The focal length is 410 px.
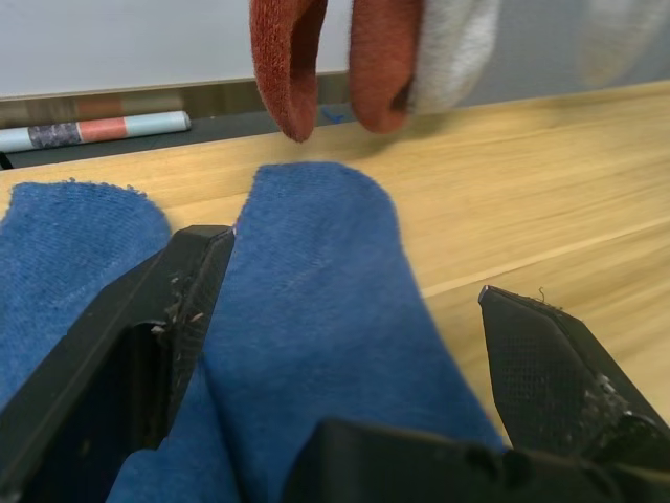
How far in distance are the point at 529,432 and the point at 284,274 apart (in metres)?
0.103

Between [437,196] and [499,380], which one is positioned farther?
[437,196]

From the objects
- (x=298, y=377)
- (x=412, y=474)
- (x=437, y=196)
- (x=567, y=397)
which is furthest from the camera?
(x=437, y=196)

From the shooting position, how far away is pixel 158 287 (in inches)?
2.73

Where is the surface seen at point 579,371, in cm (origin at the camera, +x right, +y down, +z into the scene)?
(4.3, 2.0, 7.1)

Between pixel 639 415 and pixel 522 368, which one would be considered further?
pixel 522 368

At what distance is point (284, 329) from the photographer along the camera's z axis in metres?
0.148

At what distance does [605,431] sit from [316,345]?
95 mm

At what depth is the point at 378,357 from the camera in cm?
14.6

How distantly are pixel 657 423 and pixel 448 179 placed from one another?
17.5 cm

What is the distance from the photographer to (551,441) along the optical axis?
0.074m

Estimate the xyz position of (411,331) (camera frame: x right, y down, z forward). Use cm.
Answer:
(2.9, 2.9, 15.4)

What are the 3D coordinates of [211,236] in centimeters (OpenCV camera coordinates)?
(-2.5, -0.4, 8.6)

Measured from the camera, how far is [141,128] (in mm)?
876

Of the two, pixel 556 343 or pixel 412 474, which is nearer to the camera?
pixel 412 474

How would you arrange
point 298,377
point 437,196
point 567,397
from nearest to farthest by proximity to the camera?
point 567,397
point 298,377
point 437,196

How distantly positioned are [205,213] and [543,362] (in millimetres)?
147

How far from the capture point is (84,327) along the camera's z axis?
6.2 centimetres

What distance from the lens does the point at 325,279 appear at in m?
0.163

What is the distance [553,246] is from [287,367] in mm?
147

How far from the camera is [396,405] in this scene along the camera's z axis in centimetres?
13.7

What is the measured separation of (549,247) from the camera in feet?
0.669

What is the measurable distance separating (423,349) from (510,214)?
10.4cm
